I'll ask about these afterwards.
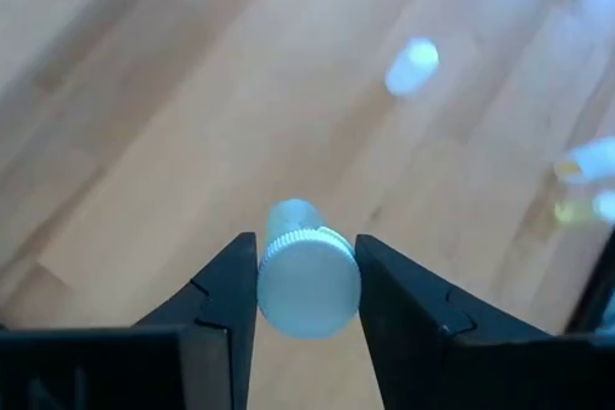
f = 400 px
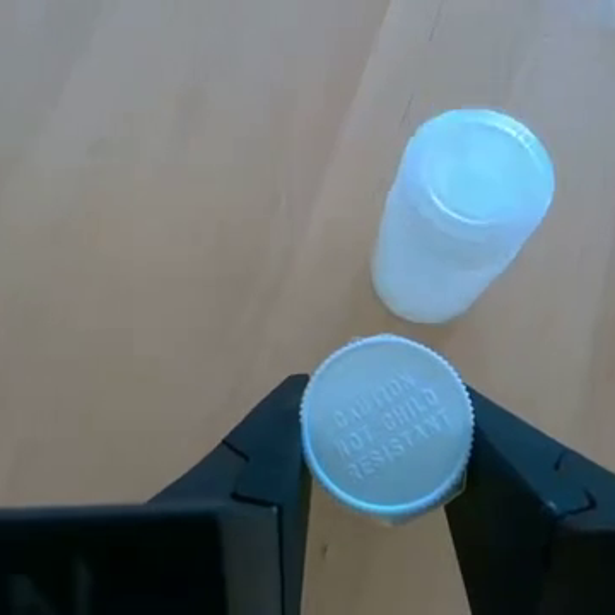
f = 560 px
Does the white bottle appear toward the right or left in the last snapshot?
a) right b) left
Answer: a) right
